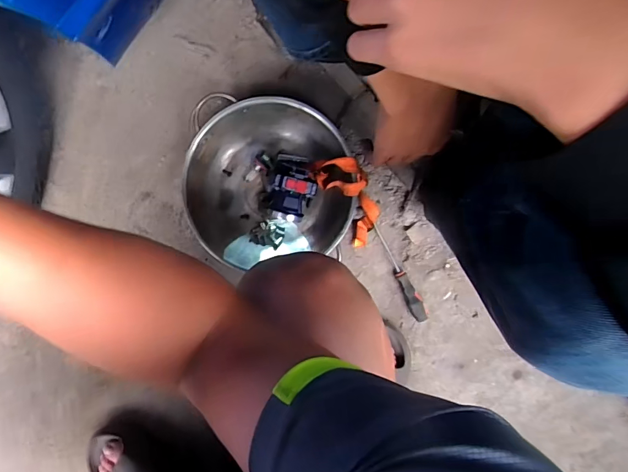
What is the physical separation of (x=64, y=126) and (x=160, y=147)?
0.521 feet

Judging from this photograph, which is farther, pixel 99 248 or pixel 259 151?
pixel 259 151

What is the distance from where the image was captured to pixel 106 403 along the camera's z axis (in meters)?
0.674

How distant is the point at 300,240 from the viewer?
69.6cm

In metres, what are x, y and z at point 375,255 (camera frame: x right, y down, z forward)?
(0.104, 0.035, 0.711)

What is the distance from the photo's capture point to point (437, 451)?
0.195 metres

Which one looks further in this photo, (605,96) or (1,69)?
(1,69)

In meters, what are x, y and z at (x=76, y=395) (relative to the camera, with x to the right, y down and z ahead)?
(-0.406, 0.273, 0.667)

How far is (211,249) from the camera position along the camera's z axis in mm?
640

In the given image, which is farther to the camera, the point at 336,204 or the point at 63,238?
the point at 336,204

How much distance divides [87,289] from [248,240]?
17.02 inches

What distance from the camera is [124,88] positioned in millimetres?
669

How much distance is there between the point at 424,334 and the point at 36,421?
27.33 inches

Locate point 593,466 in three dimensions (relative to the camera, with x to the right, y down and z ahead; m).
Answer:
(0.564, 0.468, 0.830)

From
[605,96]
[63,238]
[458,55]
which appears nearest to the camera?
[605,96]

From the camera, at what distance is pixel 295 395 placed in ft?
0.779

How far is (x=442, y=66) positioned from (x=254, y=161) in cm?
50.4

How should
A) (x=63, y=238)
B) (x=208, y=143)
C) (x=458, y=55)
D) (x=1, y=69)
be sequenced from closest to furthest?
(x=458, y=55) < (x=63, y=238) < (x=1, y=69) < (x=208, y=143)

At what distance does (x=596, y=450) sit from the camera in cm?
79.0

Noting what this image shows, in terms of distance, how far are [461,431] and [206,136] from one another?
545 mm

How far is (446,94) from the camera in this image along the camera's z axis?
335 millimetres

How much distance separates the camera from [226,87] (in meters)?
0.687

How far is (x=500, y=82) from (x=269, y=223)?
0.521 m
